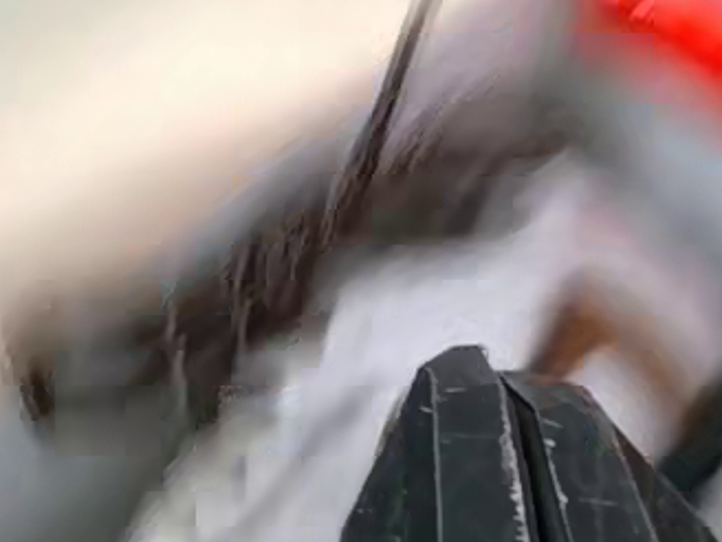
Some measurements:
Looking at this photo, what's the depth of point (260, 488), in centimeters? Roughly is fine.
I'd estimate 11 cm.

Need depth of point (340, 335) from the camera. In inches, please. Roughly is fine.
It's roughly 5 in from the lens.

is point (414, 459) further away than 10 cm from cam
no

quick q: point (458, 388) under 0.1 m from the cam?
yes

